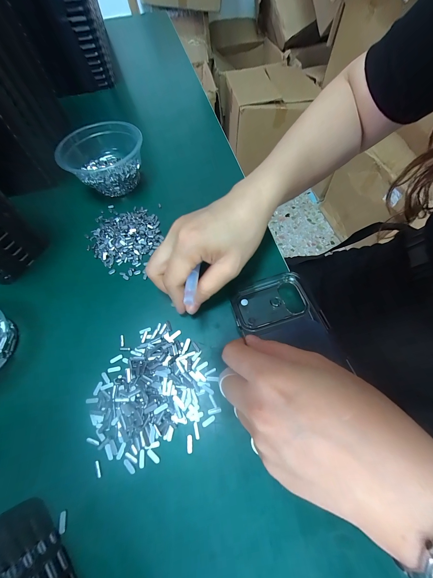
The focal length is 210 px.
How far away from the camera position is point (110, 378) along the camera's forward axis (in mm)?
198

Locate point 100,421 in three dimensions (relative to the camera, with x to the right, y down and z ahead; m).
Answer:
(-0.099, 0.113, 0.181)

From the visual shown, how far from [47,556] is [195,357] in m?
0.156

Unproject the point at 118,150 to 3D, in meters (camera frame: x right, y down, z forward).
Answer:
(-0.148, -0.208, 0.318)

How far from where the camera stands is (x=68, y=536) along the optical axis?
15.4cm

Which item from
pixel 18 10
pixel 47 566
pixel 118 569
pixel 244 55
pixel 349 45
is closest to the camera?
pixel 47 566

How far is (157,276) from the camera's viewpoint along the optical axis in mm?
197

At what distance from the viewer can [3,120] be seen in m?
0.253

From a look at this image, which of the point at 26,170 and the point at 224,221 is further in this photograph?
the point at 26,170

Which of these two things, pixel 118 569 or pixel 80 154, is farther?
pixel 80 154

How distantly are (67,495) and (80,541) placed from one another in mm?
31

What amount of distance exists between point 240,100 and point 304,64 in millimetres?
545

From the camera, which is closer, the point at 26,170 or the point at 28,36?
the point at 26,170

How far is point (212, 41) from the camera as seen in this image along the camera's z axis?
4.943ft

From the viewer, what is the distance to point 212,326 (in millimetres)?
218

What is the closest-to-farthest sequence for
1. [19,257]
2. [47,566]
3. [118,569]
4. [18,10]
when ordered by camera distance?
[47,566]
[118,569]
[19,257]
[18,10]

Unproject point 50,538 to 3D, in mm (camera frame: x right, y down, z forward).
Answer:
(-116, 173, 148)

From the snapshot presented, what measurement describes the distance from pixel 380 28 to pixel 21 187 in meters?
1.475

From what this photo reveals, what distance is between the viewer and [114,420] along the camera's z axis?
177 mm

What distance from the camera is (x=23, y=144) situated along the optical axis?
27.8 cm

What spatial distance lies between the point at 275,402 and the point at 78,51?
69.3cm

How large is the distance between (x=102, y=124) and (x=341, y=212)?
126.1cm

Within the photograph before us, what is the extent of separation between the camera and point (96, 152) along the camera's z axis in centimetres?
31.2
